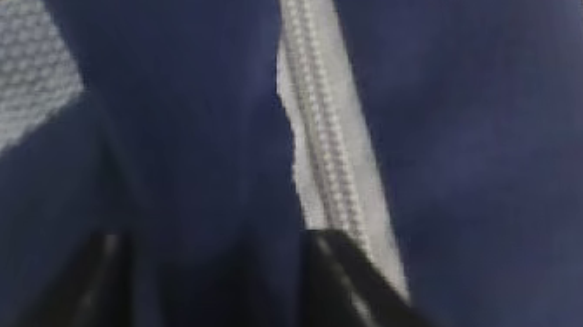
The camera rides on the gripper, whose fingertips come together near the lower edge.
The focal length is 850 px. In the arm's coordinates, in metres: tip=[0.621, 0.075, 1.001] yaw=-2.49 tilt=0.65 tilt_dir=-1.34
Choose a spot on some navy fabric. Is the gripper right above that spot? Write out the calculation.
Navy fabric: pixel (213, 261)
Going straight down, the gripper lands at: (221, 320)
Offset right in the image ≈ -0.004 m
Offset up in the image ≈ 0.008 m
Image right, in the arm's axes = (cos(yaw), sin(yaw)) = (cos(-2.49), sin(-2.49)) = (-0.795, -0.606)
Image up, in the arm's axes = (-sin(yaw), cos(yaw)) = (0.606, -0.795)
Move = offset right × image right + offset up × image up = -0.004 × (-0.795, -0.606) + 0.008 × (0.606, -0.795) = (0.008, -0.004) m
New position = tip + move = (0.621, 0.075) + (0.008, -0.004) = (0.629, 0.071) m
Length of the move = √(0.008² + (-0.004)²) = 0.009 m
Lined up (within 0.02 m)? 0.009 < 0.02, so yes
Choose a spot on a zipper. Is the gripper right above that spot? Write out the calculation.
Zipper: pixel (314, 61)
Going straight down, the gripper lands at: (221, 320)
Offset right in the image ≈ 0.012 m
Offset up in the image ≈ 0.037 m
Image right, in the arm's axes = (cos(yaw), sin(yaw)) = (cos(-2.49), sin(-2.49)) = (-0.795, -0.606)
Image up, in the arm's axes = (-sin(yaw), cos(yaw)) = (0.606, -0.795)
Move = offset right × image right + offset up × image up = 0.012 × (-0.795, -0.606) + 0.037 × (0.606, -0.795) = (0.013, -0.037) m
New position = tip + move = (0.621, 0.075) + (0.013, -0.037) = (0.634, 0.038) m
Length of the move = √(0.013² + (-0.037)²) = 0.039 m
Lined up (within 0.02 m)? 0.039 ≥ 0.02, so no
